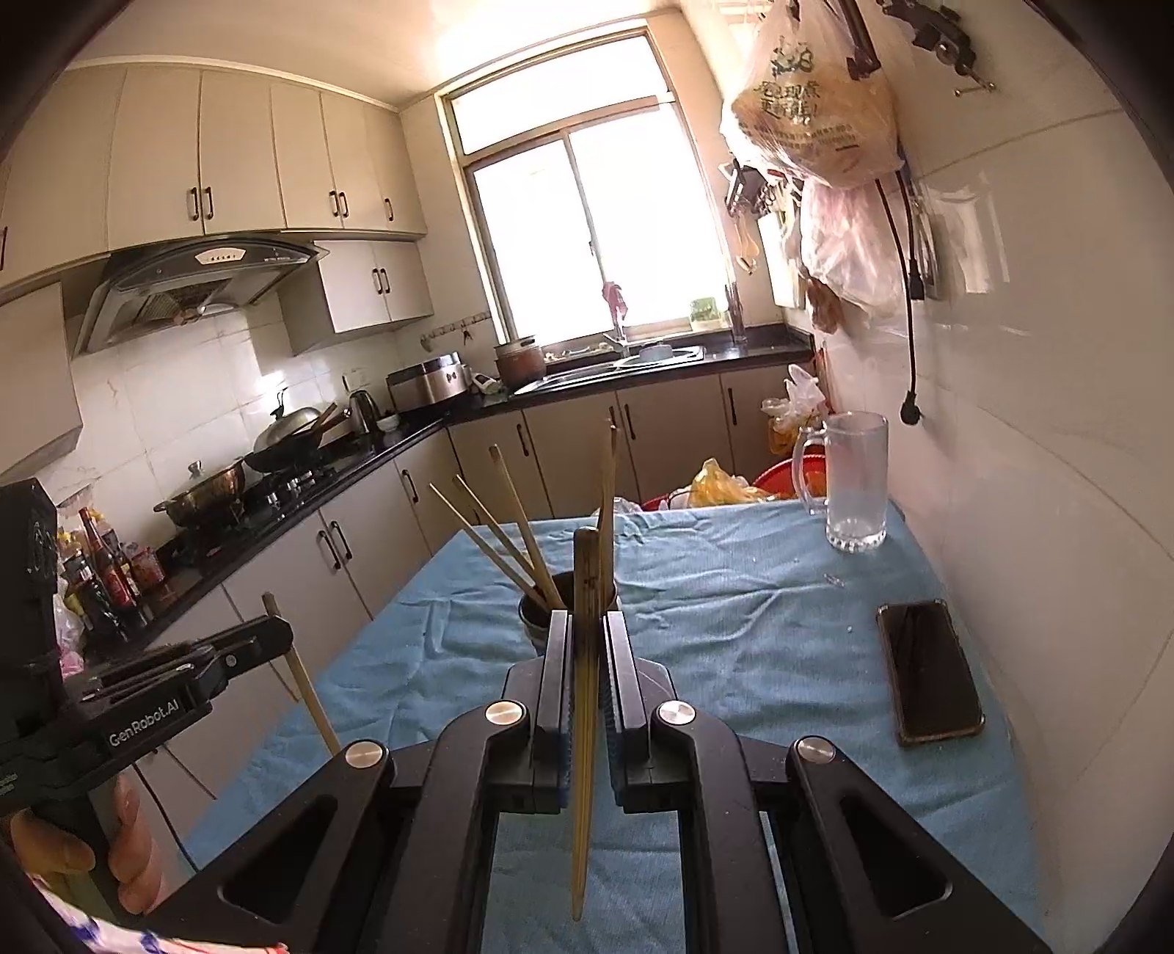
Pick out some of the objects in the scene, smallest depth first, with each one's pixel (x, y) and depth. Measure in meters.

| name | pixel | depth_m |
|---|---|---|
| black smartphone | [935, 693] | 0.255 |
| clear glass mug | [854, 507] | 0.457 |
| white plastic bag | [848, 246] | 0.537 |
| metal cooking pot | [203, 492] | 0.935 |
| yellow plastic bag | [712, 486] | 0.941 |
| white plastic bag | [805, 401] | 1.155 |
| metal cooking pot | [285, 425] | 1.274 |
| silver rice cooker | [442, 379] | 1.754 |
| black electric kettle | [364, 415] | 1.866 |
| metal cooking pot | [520, 362] | 1.962 |

